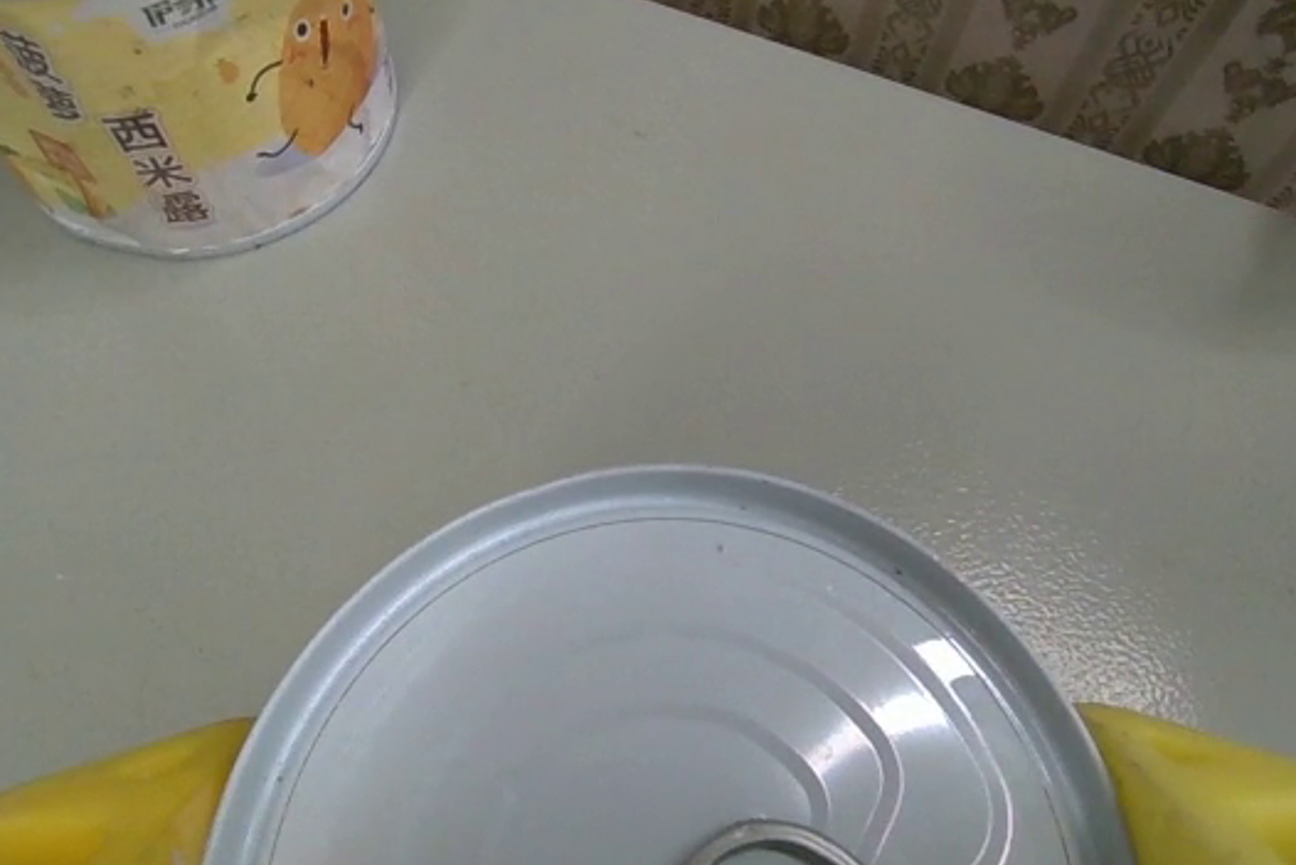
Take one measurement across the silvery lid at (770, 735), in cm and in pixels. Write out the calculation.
Real span ≈ 7.0 cm
Edge pixels: (252, 735), (1085, 735)
Span in pixels = 1085 − 252 = 833 px
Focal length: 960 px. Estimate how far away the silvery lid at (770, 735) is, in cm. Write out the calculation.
Depth = focal length × real span / span in pixels = 960 × 7.0 / 833 = 8.1 cm
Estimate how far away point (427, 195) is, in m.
0.187
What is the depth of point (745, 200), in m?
0.191
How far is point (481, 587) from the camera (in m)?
0.087
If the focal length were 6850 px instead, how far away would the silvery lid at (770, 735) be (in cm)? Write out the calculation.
Depth = focal length × real span / span in pixels = 6850 × 7.0 / 833 = 57.6 cm
